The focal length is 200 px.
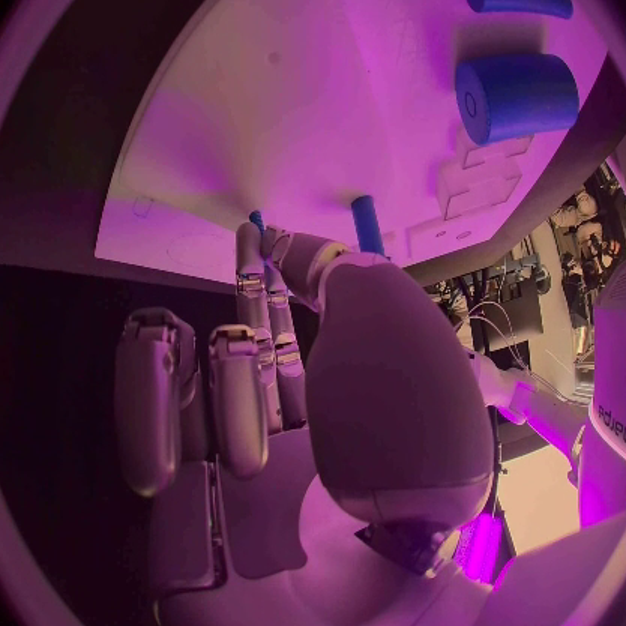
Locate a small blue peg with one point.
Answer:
(255, 218)

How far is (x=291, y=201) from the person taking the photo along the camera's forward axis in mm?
135

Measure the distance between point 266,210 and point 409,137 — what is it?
104 millimetres

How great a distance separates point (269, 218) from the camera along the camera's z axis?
148mm

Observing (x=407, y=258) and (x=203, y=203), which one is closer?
(x=203, y=203)

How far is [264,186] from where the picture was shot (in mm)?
116

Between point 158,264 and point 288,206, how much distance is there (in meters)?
0.15

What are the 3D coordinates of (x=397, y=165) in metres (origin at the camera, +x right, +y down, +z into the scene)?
(0.056, -0.079, 0.114)

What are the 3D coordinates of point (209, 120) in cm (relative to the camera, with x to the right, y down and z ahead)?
(-4.7, -6.8, 6.7)

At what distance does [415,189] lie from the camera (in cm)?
14.0

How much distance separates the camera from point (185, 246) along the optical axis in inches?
6.33

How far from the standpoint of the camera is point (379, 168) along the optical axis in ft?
0.38

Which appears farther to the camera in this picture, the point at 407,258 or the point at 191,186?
the point at 407,258

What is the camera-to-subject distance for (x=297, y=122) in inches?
3.13

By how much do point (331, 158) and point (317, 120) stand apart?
0.03m

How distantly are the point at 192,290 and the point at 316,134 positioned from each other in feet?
0.92

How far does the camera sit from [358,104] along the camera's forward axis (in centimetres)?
7.3

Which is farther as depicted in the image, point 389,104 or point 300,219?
point 300,219
